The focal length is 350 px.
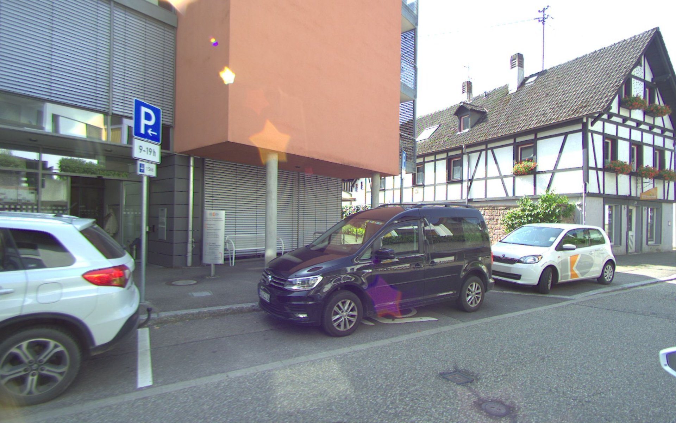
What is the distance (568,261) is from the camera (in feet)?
26.2

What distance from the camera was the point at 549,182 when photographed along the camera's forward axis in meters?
14.6

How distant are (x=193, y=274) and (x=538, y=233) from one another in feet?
29.3

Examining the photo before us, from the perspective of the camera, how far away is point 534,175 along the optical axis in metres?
15.1

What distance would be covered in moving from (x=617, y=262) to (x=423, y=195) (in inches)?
421

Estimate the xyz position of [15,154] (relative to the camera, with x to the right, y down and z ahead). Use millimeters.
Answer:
(-8765, -1544, 9340)

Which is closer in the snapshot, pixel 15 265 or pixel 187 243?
pixel 15 265

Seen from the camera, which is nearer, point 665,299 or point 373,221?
point 373,221

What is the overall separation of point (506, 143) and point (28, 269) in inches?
687

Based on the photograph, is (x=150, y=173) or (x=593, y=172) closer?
(x=150, y=173)

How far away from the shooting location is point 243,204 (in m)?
11.1

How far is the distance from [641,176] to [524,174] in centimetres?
487

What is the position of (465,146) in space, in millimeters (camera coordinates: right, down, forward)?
(6673, -3465, 18506)

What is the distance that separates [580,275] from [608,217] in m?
8.81

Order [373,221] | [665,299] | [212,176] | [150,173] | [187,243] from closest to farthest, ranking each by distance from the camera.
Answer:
[373,221] → [150,173] → [665,299] → [187,243] → [212,176]

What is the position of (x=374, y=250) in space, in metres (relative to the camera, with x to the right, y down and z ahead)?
(0.48, 0.50, 4.96)

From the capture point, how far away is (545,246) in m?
7.79

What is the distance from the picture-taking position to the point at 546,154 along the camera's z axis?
14692mm

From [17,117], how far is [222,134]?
13.1 ft

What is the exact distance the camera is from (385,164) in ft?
41.5

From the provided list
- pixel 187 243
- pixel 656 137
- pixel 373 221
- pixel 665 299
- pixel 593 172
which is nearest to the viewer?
pixel 373 221

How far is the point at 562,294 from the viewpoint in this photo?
24.3 ft

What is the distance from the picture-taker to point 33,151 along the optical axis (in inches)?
327
